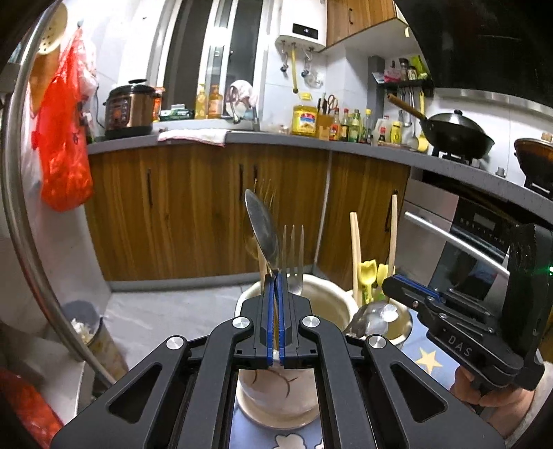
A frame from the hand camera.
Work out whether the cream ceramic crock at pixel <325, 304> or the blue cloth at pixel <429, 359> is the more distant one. The blue cloth
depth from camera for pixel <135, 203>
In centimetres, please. Around 77.7 centimetres
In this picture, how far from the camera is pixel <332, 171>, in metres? Around 1.002 metres
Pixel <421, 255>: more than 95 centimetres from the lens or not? No
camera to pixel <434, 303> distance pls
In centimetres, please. Around 12.2 centimetres
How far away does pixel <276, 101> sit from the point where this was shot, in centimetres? Around 129.4 centimetres
